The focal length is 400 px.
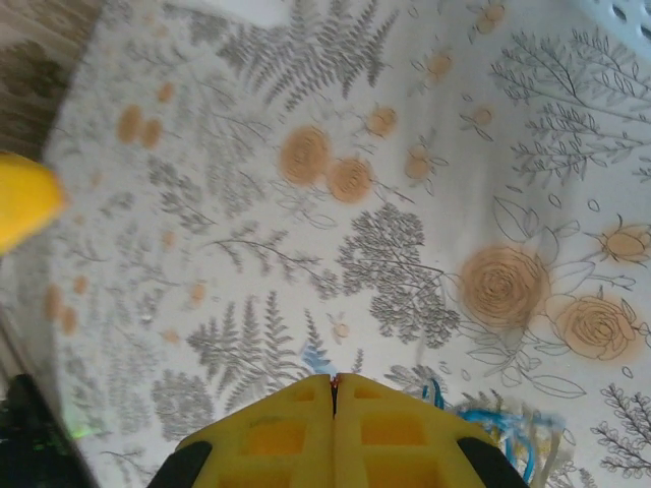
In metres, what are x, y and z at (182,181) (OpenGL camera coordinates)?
(-0.120, 0.051, -0.326)

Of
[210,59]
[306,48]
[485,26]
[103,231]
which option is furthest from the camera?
[103,231]

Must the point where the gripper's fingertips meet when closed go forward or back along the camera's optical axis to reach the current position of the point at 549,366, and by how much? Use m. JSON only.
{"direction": "forward", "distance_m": 0.084}

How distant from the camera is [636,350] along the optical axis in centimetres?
16.2

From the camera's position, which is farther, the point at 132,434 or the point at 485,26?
the point at 132,434

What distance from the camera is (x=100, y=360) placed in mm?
353

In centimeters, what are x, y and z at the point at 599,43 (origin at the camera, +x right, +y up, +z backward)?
(12.7, 9.4, -18.3)

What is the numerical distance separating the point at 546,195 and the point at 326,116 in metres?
0.141

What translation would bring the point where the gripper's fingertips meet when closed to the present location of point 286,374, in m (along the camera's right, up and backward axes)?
(-0.028, -0.047, -0.156)

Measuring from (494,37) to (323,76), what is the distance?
0.350 feet

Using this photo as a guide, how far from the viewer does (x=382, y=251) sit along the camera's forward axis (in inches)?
8.91

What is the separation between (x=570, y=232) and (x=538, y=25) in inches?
4.19

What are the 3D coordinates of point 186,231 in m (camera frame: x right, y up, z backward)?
(-0.112, 0.010, -0.315)

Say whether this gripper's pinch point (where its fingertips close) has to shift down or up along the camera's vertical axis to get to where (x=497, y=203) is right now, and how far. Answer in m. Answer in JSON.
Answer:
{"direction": "up", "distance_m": 0.056}

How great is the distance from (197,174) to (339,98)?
5.23 inches

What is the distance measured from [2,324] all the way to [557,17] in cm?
59.9

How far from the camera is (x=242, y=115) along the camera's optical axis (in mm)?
299

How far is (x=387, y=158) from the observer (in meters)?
0.233

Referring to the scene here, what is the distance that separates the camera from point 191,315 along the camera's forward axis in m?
0.299

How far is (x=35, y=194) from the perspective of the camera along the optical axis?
0.160 metres

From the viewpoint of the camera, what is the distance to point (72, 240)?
404mm

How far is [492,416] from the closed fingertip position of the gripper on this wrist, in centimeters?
12.9

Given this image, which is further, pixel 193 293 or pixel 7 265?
pixel 7 265

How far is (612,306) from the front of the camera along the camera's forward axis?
16.8 cm

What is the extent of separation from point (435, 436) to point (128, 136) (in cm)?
39.7

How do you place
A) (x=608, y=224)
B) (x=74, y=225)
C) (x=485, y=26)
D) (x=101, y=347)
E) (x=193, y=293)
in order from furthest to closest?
(x=74, y=225), (x=101, y=347), (x=193, y=293), (x=485, y=26), (x=608, y=224)

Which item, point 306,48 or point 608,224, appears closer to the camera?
point 608,224
